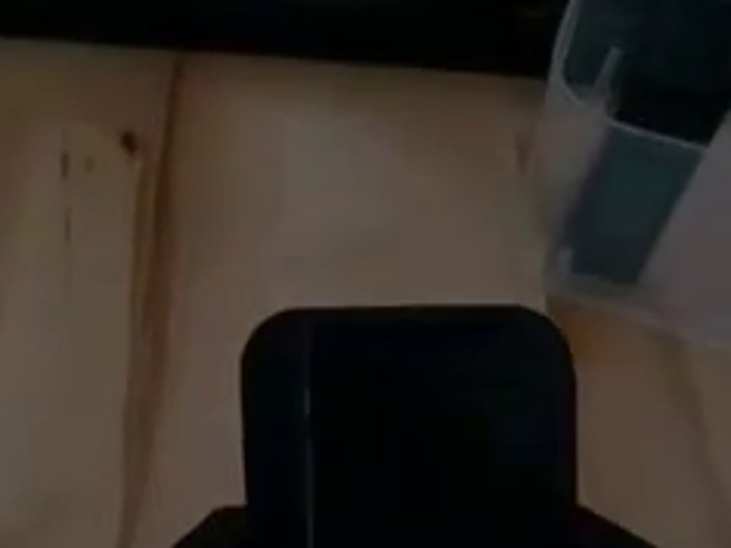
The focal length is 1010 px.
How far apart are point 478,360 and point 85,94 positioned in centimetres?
34.1

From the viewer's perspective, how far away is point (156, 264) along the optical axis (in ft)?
1.14

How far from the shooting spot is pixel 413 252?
368 mm

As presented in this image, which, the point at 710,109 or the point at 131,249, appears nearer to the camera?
the point at 131,249

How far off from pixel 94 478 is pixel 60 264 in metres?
0.09

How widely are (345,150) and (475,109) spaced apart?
0.06 meters

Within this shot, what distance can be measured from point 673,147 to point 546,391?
227mm

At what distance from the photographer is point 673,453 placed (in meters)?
0.32

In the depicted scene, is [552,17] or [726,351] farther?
[552,17]

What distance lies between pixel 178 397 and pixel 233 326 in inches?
1.36

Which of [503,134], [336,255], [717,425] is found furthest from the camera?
[503,134]

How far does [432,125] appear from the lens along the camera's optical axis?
419 millimetres

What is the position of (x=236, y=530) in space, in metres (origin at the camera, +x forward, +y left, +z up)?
(0.095, 0.013, -0.025)

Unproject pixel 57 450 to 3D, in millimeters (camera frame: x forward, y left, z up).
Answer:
(291, 92, -53)

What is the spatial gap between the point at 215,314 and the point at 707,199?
0.16m

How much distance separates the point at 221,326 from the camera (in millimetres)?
332

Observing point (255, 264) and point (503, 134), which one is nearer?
point (255, 264)

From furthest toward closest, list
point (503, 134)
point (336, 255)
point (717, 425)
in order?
1. point (503, 134)
2. point (336, 255)
3. point (717, 425)

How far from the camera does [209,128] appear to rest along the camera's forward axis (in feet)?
1.31

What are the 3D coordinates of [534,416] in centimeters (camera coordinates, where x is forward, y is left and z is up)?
(9.5, -1.6, -1.4)

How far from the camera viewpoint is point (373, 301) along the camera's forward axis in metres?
0.35

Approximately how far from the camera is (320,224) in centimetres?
37.1

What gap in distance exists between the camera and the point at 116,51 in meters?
0.42
